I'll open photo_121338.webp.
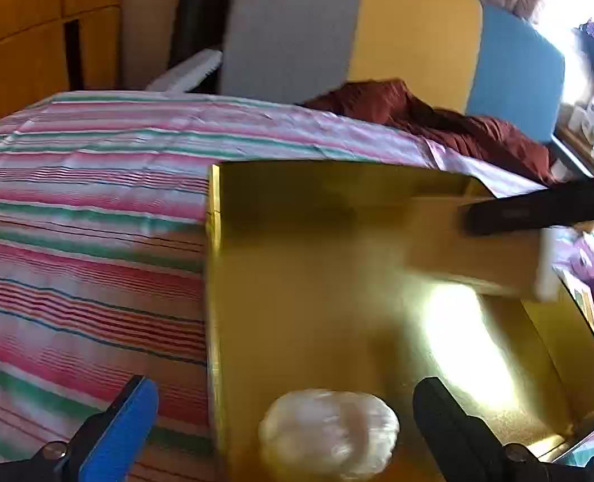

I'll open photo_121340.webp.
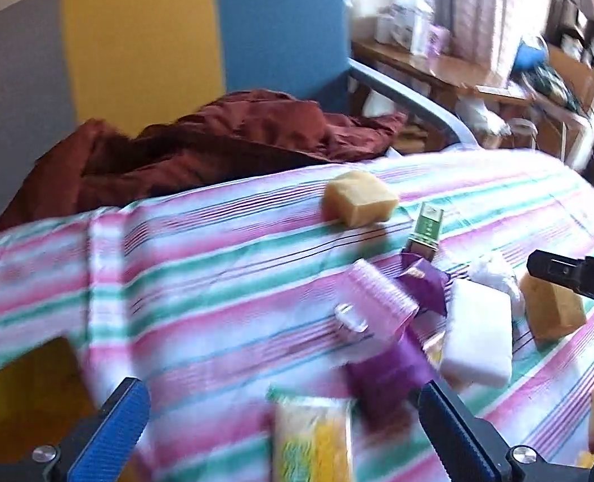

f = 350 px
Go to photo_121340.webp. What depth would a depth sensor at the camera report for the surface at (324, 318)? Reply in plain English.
28.3 cm, roughly.

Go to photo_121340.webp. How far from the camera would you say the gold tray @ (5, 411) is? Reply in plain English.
17.6 cm from the camera.

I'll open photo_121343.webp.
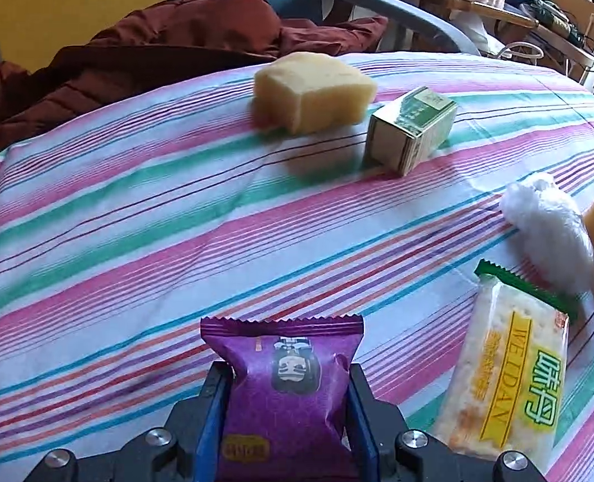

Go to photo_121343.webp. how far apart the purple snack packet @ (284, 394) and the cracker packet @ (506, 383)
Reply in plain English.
~8.6 cm

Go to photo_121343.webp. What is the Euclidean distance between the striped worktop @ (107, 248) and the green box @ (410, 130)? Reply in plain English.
My estimate is 17.4 cm.

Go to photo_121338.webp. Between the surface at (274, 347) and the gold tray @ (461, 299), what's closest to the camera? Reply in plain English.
The surface at (274, 347) is nearer the lens.

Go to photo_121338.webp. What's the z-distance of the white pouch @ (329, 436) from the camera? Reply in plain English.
The camera is 13.9 cm from the white pouch @ (329, 436).

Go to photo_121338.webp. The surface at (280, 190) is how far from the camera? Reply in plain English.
It's roughly 31.6 cm from the lens.

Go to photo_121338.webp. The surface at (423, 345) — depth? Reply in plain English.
Around 23.0 cm.

